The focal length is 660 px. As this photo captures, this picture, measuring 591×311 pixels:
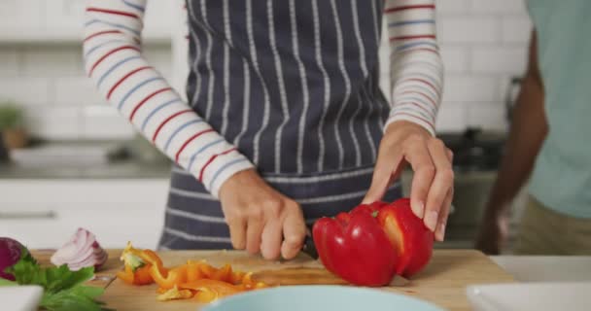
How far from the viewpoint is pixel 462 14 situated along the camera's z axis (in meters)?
2.23

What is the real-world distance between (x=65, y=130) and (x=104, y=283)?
184 centimetres

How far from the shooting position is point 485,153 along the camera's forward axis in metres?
1.87

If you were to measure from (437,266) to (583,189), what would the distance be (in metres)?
0.44

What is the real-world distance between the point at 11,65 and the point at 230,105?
1784mm

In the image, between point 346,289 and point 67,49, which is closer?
point 346,289

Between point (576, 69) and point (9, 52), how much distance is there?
2.01 meters

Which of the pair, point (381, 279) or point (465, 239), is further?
point (465, 239)

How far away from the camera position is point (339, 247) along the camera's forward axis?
0.72 metres

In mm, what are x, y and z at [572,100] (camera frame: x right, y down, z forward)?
(480, -95, 1146)

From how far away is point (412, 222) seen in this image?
2.41 ft

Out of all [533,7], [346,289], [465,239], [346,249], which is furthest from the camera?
[465,239]

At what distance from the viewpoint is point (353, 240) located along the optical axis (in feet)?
2.35

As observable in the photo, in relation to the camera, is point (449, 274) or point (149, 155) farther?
point (149, 155)

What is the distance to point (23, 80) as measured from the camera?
2.41 meters

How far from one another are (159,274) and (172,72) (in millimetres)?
1814

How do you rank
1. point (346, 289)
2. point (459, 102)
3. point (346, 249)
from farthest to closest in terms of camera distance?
point (459, 102) > point (346, 249) > point (346, 289)

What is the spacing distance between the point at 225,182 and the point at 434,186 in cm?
25

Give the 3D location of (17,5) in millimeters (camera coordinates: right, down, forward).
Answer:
(-889, -479, 2107)

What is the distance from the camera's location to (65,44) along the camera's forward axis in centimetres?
238

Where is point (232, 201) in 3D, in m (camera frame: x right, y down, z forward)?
(-0.07, 0.05, 0.77)

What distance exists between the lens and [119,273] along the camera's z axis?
2.35 ft

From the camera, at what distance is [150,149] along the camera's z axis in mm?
2010
